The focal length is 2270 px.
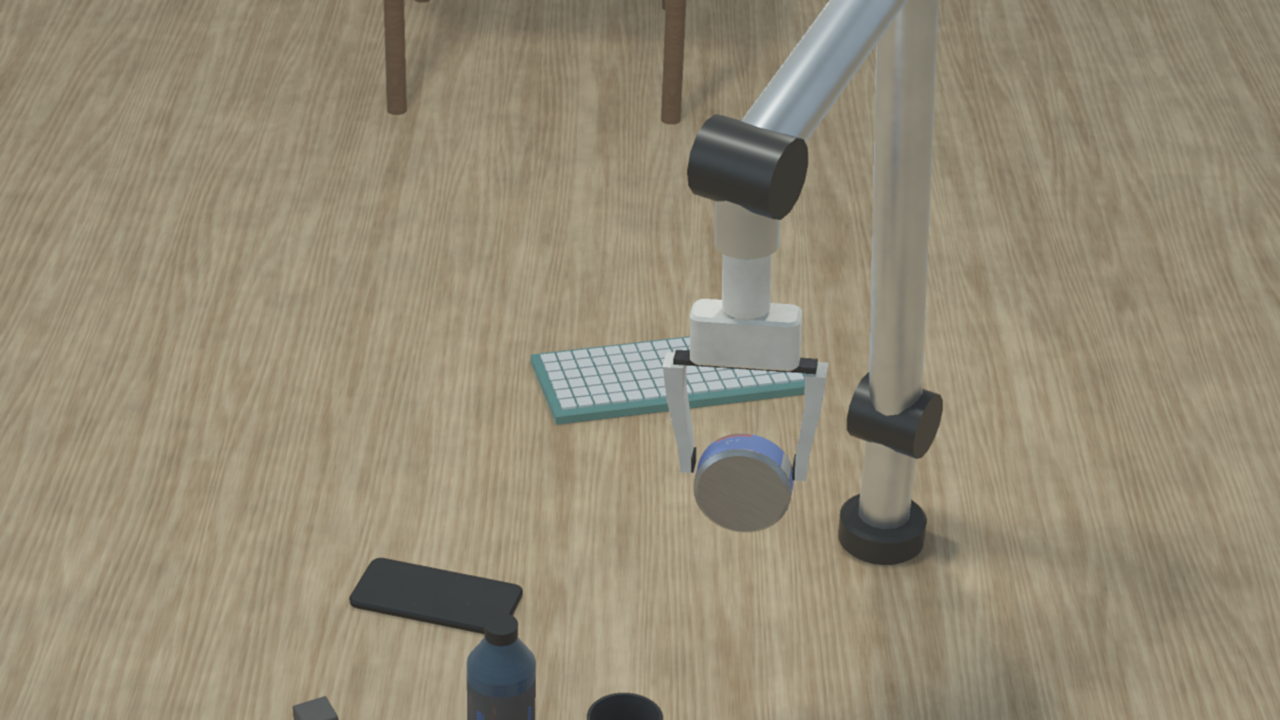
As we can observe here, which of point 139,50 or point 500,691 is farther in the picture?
point 139,50

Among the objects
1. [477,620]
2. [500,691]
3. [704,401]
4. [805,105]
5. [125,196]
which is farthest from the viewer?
[125,196]

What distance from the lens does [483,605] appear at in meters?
2.237

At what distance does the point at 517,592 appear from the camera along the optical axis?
2256mm

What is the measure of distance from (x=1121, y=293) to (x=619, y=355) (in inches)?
25.55

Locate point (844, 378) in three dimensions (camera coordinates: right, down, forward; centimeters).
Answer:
(23.5, 2.1, 261.8)

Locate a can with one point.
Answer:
[743, 483]

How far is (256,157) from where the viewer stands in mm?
3024

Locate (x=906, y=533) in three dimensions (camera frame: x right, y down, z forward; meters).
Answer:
(0.271, 0.177, 2.314)

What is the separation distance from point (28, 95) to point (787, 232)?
108.6 centimetres

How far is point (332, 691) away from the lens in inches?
84.08

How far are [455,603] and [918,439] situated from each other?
484 mm

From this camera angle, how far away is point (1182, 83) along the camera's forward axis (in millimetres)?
3309

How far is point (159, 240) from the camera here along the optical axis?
2.831 meters

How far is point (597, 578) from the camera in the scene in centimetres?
229.2

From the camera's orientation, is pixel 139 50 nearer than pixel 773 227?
No

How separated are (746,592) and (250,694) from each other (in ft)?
1.646

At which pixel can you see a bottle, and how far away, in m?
(501,674), 2.000 m

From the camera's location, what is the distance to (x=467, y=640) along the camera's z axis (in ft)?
7.232
